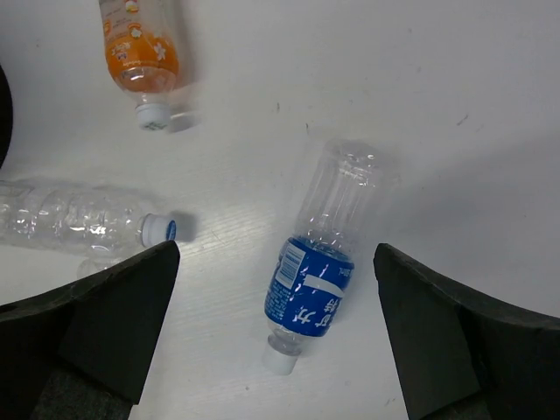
Estimate, in the real 3D scene, the distance from the spot at pixel column 181, row 247 to the spot at pixel column 530, row 299. In cm, please. Just the number.
Answer:
33.9
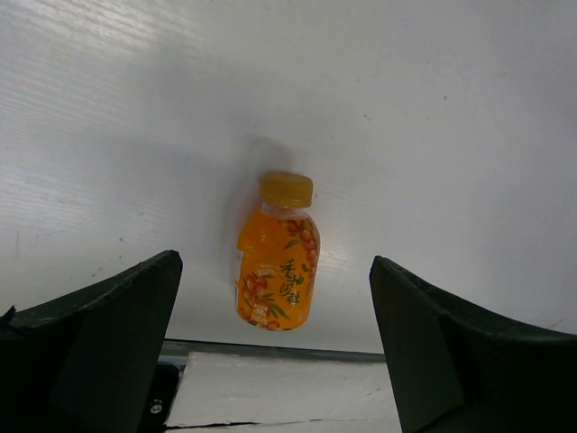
Estimate, in the real 3D scene, the distance from the spot at pixel column 235, row 61 to the spot at pixel column 474, row 396. In cm, please. Just the number.
Answer:
23.6
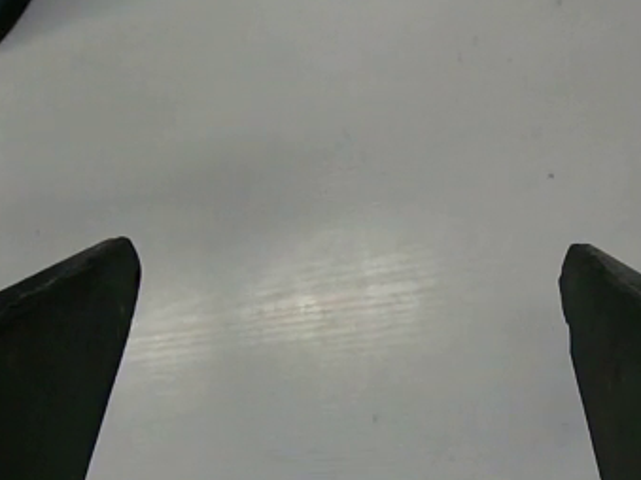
Estimate, in the real 3D scene, the distance from the spot at pixel column 324, row 371 to the spot at pixel column 617, row 46. In cm, please. Just the number.
Answer:
24.0
